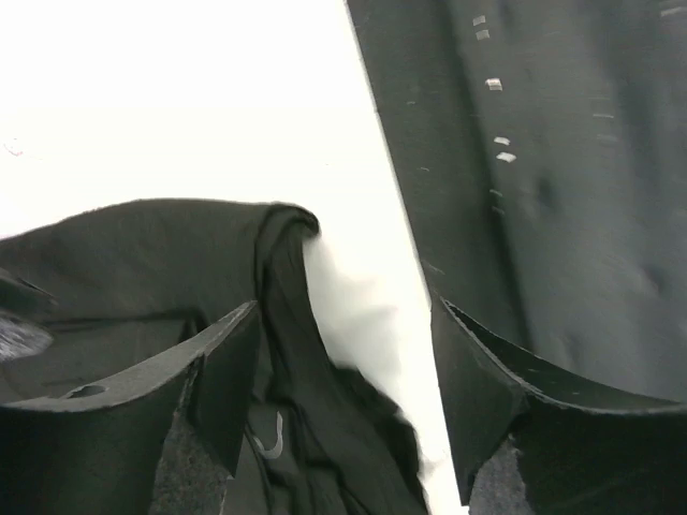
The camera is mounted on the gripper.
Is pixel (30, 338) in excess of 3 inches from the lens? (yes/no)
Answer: yes
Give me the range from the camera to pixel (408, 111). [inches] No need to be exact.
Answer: about 6 inches
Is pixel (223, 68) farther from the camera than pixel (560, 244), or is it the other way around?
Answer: pixel (223, 68)
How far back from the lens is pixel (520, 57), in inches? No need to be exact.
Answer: about 5 inches
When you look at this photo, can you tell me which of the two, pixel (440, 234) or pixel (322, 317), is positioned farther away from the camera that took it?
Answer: pixel (322, 317)
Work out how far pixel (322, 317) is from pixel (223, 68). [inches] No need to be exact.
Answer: about 5 inches
